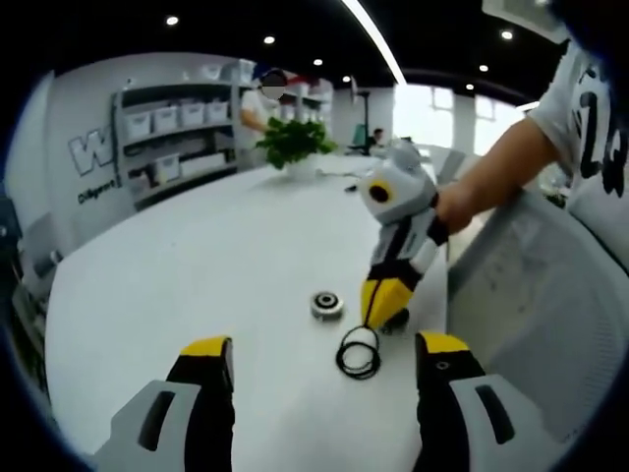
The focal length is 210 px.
<question>Could you check if the surface at <261, 383> is closer to the camera than 10 cm? (Y/N)</question>
<answer>N.</answer>
<question>Report the depth value at the surface at <445, 125>.</question>
<answer>379.9 cm.</answer>
<question>So how far is the surface at <310, 149> from the surface at <445, 125>?</question>
<answer>488.9 cm.</answer>
<question>what is distance of the surface at <288, 282> to the camera</question>
<answer>31.7 cm.</answer>
<question>Please determine how far apart the surface at <245, 184> and the surface at <337, 175> are.</question>
<answer>46.8 cm.</answer>
<question>Is distance camera to the surface at <337, 175> smaller than 60 cm? (Y/N)</question>
<answer>N.</answer>
<question>depth from camera for the surface at <310, 149></question>
<answer>82.3 cm.</answer>
<question>How far off is the surface at <245, 184> from whoever took this picture?</question>
<answer>96.9 cm.</answer>
